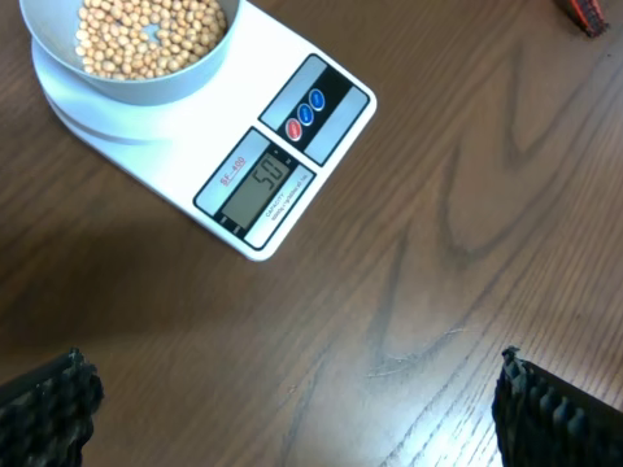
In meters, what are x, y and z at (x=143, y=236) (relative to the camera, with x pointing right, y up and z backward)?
(-0.113, -0.002, -0.279)

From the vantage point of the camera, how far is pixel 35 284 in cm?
26.3

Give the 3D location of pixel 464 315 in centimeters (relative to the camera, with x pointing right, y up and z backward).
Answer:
(10.7, -5.8, -29.8)

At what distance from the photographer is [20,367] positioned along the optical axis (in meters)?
0.251

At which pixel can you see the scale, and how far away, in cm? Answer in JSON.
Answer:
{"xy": [270, 143], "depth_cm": 28.6}

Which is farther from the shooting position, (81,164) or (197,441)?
(81,164)

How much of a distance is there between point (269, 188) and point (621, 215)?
0.907 feet

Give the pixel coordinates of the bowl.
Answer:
(129,79)

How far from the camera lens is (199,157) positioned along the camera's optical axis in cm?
27.3

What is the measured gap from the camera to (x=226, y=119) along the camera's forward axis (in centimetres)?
28.1

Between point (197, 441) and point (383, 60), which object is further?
point (383, 60)

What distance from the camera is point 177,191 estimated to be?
267 millimetres

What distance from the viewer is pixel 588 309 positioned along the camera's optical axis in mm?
312

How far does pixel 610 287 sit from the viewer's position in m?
0.318

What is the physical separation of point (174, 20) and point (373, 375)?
261mm

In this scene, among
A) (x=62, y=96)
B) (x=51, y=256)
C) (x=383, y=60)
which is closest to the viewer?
(x=62, y=96)

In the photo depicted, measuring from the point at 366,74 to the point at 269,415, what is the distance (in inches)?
10.18

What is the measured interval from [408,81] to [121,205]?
23.5 cm

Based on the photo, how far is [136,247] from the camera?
277 mm
